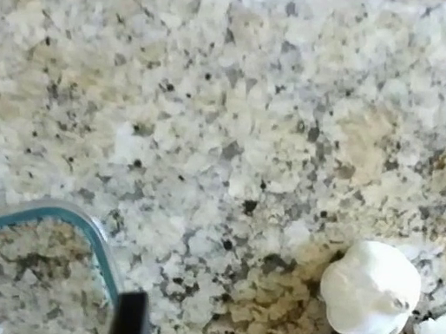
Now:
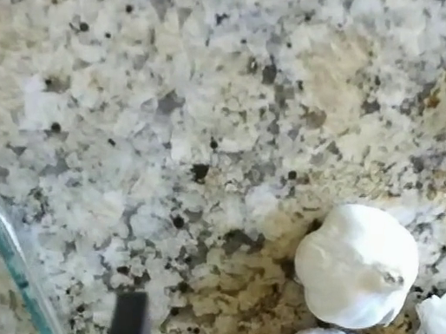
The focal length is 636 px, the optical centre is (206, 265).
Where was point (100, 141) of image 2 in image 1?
[171, 176]
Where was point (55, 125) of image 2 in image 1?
[137, 161]
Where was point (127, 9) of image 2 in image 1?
[206, 76]
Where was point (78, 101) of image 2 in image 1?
[158, 144]
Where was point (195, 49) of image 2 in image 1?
[257, 110]
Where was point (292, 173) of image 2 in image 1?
[324, 213]
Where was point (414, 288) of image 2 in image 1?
[414, 311]
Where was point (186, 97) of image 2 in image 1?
[245, 147]
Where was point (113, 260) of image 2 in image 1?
[170, 272]
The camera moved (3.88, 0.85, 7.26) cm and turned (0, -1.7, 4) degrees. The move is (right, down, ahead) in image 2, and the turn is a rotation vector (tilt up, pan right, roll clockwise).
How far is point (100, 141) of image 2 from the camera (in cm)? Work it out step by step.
Same point in image 1: (171, 176)
Lens distortion: small
Corrected for the turn = (171, 176) rotated by (0, 1.7, -4) degrees = (184, 178)
Disparity in x = 184 − 100 = 84 px
Pixels from centre = 184 − 206 = -22 px
Depth = (focal length × move right − pixels from centre × move ahead) ÷ disparity = (636 × 3.88 − (-22) × 7.26) ÷ 84 = (2467.68 − (-159.72)) ÷ 84 = 2627.4 ÷ 84 = 31.3 cm
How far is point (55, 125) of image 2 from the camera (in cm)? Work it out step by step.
Same point in image 1: (137, 161)
Lens distortion: small
Corrected for the turn = (137, 161) rotated by (0, 1.7, -4) degrees = (149, 166)
Disparity in x = 149 − 55 = 94 px
Pixels from centre = 149 − 206 = -57 px
Depth = (focal length × move right − pixels from centre × move ahead) ÷ disparity = (636 × 3.88 − (-57) × 7.26) ÷ 94 = (2467.68 − (-413.82)) ÷ 94 = 2881.5 ÷ 94 = 30.7 cm
